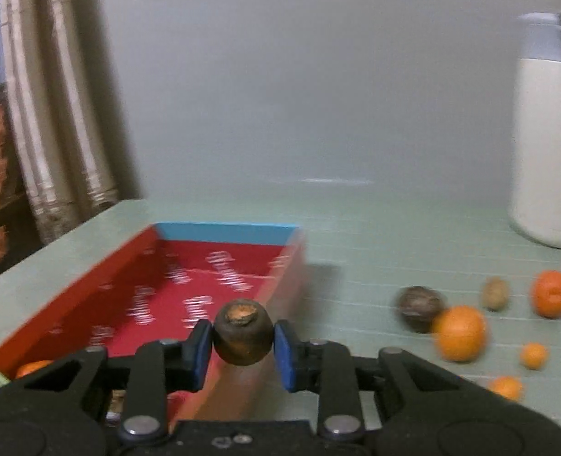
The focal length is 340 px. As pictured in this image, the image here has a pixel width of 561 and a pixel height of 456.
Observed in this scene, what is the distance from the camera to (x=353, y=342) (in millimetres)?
235

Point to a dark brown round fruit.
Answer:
(243, 331)

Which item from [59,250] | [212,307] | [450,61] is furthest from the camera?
[59,250]

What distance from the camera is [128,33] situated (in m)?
0.55

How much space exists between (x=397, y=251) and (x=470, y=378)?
177 mm

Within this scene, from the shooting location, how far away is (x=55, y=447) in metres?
0.04

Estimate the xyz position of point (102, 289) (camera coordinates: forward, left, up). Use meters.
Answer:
(0.270, 0.158, -0.054)

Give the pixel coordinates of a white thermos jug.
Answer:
(554, 131)

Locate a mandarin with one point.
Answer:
[551,293]

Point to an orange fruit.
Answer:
(34, 367)

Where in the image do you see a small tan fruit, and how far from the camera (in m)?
(496, 293), 0.226 m

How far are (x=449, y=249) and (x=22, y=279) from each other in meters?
0.54

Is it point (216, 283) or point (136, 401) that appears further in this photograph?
point (216, 283)

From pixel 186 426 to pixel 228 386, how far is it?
11.9 centimetres

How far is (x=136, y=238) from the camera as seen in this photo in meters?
0.31

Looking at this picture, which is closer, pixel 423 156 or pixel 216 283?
pixel 216 283

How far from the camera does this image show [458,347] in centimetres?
18.6

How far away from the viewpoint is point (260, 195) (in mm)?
586

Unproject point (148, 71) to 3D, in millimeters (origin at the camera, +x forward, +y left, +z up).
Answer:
(572, 246, 307)

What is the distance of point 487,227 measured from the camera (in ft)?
1.20

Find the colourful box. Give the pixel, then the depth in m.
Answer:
(226,231), 0.319 m

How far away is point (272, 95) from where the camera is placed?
50.4cm

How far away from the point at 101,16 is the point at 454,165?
73.1 cm
